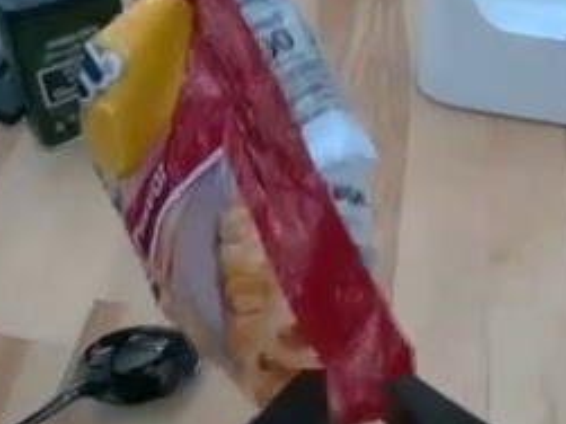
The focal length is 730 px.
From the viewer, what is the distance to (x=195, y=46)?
0.147 metres

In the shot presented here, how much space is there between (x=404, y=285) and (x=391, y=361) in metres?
0.236

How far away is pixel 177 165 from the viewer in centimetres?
14.4

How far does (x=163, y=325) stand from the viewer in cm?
31.4

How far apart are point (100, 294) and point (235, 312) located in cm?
21.8

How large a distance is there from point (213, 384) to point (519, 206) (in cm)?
18.5

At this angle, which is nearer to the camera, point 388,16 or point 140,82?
point 140,82

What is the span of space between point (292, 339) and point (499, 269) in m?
0.250

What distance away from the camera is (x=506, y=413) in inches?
11.51

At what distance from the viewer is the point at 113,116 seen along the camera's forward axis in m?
0.150

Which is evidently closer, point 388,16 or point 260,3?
point 260,3

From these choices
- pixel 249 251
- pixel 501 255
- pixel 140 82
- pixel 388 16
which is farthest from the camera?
pixel 388 16

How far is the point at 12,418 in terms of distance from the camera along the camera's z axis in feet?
0.942

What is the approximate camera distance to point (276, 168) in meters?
0.125

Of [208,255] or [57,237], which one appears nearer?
[208,255]

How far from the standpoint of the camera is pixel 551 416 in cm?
29.2

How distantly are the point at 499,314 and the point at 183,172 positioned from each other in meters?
0.227

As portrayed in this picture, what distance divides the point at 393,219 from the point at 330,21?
7.04 inches

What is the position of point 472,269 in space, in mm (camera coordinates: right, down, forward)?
(91, 28, 347)

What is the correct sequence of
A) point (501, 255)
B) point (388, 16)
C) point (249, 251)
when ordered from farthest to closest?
1. point (388, 16)
2. point (501, 255)
3. point (249, 251)

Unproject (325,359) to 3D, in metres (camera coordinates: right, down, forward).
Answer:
(0.007, 0.023, 0.113)

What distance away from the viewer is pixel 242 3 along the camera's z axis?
0.456 feet

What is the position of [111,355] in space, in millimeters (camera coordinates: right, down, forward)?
(-70, 59, 294)
